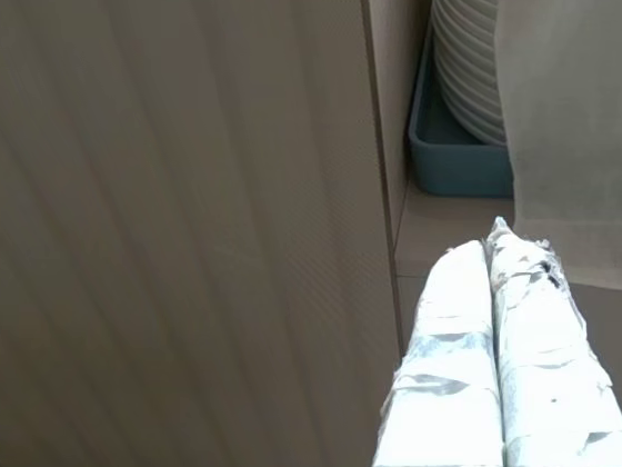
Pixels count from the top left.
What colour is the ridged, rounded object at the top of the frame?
White or off-white.
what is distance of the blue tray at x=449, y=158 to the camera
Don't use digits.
Forty-six centimetres
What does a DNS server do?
It translates domain names into IP addresses.
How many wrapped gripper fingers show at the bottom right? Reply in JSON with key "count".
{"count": 2}
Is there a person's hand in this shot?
No, none visible.
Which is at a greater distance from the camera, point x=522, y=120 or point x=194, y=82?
Point x=522, y=120
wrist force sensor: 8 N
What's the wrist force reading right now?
The wrist force sensor reads 8 N.
